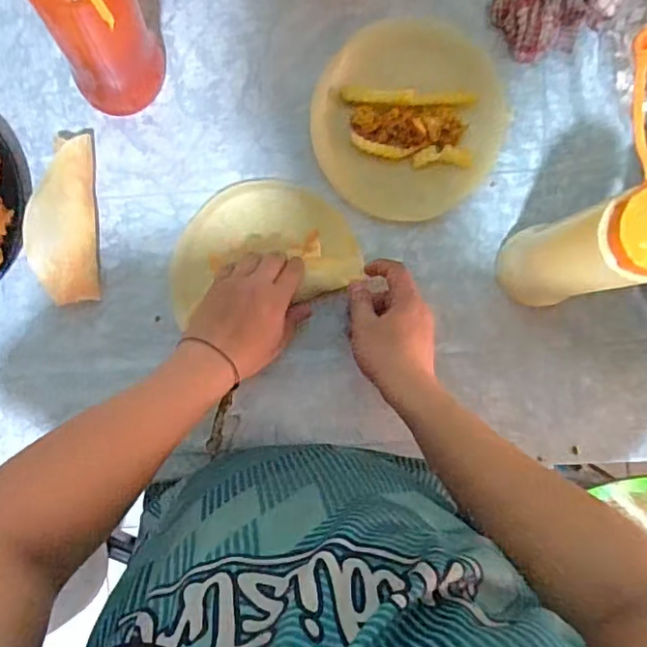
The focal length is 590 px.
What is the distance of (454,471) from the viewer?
47.5cm

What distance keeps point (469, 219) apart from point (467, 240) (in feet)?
0.068

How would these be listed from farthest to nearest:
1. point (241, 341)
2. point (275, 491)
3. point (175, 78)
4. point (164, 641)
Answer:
point (175, 78)
point (241, 341)
point (275, 491)
point (164, 641)

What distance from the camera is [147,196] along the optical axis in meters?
0.584

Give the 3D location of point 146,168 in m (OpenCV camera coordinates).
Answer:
(-0.178, -0.152, 0.587)

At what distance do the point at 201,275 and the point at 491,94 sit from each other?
32.1 centimetres

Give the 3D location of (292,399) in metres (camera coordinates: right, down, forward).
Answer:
(-0.033, 0.079, 0.589)

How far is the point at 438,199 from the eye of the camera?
2.024 ft

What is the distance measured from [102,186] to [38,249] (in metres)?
0.097

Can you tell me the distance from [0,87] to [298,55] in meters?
0.295

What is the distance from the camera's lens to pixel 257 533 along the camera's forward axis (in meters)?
0.325

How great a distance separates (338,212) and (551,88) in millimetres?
233

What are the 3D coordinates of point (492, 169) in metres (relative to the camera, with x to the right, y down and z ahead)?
(0.158, -0.144, 0.618)

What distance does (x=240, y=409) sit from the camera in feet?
1.896

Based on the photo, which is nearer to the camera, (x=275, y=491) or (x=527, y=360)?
(x=275, y=491)

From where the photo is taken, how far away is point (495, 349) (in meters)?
0.621

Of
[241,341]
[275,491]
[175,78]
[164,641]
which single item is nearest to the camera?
[164,641]

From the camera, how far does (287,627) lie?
0.245 m

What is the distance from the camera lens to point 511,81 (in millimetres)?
629

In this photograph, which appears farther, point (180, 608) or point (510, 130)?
point (510, 130)

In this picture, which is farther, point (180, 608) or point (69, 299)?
point (69, 299)

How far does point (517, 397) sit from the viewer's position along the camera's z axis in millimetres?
625

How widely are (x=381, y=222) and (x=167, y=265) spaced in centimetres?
21.7
